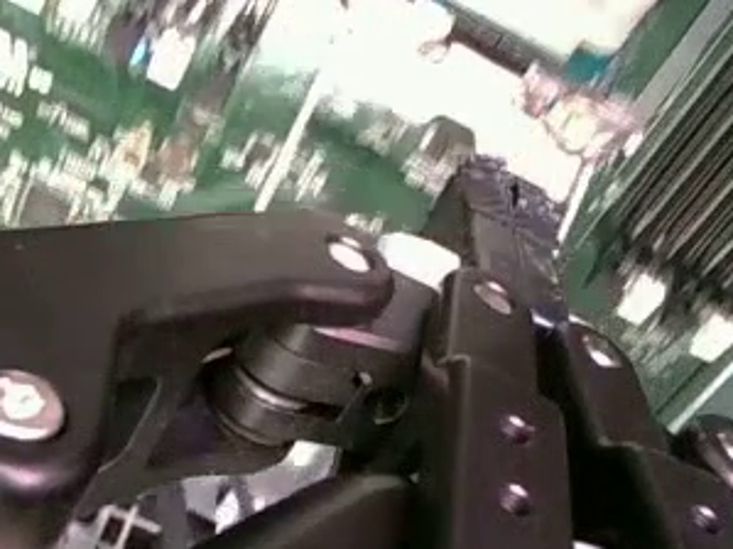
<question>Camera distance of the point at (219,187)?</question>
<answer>About 9 in</answer>
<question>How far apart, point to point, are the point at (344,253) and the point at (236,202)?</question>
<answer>About 5 in</answer>
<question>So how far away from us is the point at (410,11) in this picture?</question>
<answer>About 8 in</answer>
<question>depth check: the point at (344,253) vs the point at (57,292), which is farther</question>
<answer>The point at (344,253)</answer>
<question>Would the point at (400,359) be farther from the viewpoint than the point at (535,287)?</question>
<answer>No</answer>
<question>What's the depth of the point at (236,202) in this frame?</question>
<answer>About 9 in</answer>
